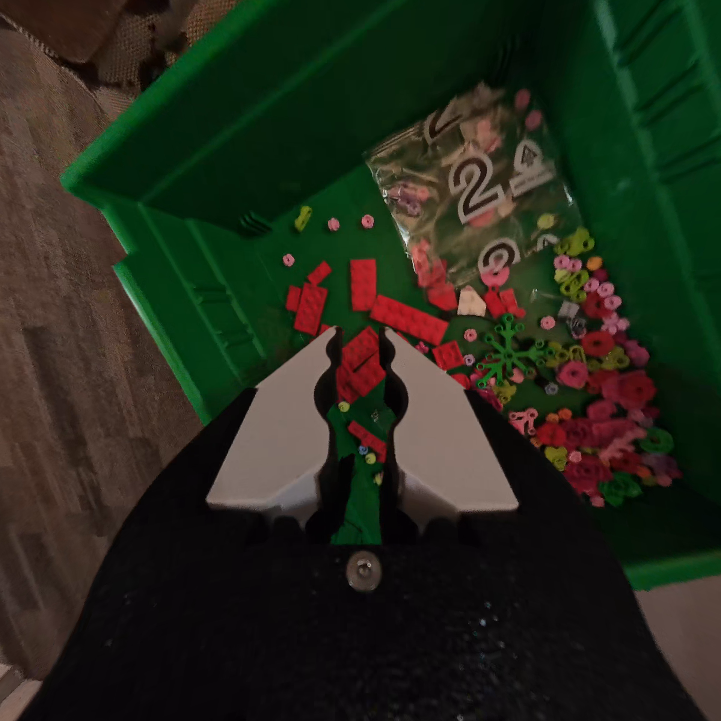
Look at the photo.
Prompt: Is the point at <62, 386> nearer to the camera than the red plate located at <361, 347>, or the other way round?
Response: the red plate located at <361, 347>

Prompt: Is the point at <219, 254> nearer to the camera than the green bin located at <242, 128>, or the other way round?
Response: the green bin located at <242, 128>

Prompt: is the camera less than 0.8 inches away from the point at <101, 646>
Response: no

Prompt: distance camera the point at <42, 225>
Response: 1138 millimeters

